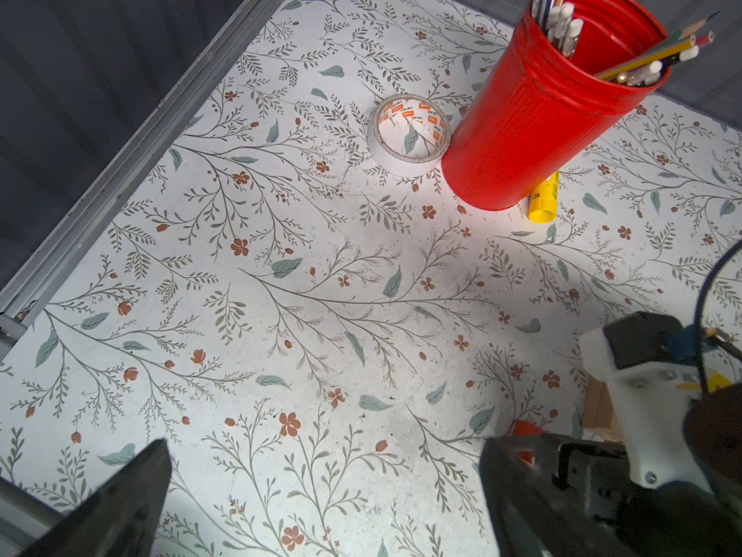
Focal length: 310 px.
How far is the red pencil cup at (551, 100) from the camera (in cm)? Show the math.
Physical size: about 10.0 cm
Opposite edges: (508, 47), (587, 144)
Size in the image = sqrt((587 - 508)^2 + (144 - 47)^2) = 125 px
Depth = focal length * physical size / size in the image = 310 * 10.0 / 125 = 24.8 cm
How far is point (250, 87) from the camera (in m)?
0.378
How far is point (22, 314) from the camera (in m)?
0.295
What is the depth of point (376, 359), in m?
0.297
